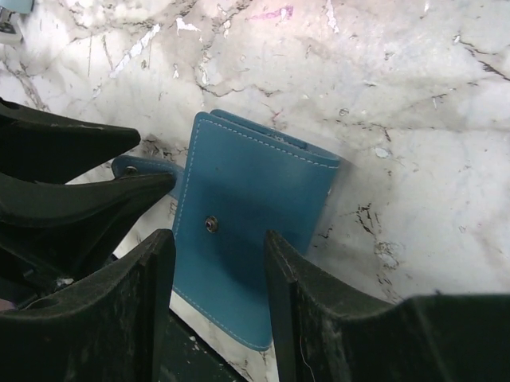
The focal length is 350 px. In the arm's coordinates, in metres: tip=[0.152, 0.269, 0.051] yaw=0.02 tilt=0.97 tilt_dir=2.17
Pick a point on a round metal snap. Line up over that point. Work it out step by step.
Round metal snap: at (209, 223)
Where the gripper would land: (245, 229)
Error right in the image ≈ -0.020 m
Error up in the image ≈ 0.001 m
Image right, in the arm's axes = (cos(yaw), sin(yaw)) = (cos(0.02), sin(0.02)) = (1.000, 0.020)
Image up, in the arm's axes = (-sin(yaw), cos(yaw)) = (-0.020, 1.000)
Move = error right × image right + error up × image up = -0.020 × (1.000, 0.020) + 0.001 × (-0.020, 1.000) = (-0.020, 0.001) m
Goal = tip + move = (0.152, 0.269) + (-0.020, 0.001) = (0.132, 0.270) m
Length of the move = √((-0.020)² + 0.001²) = 0.02002 m
Lined up before moving (within 0.02 m)? 0.02002 ≥ 0.02, so no
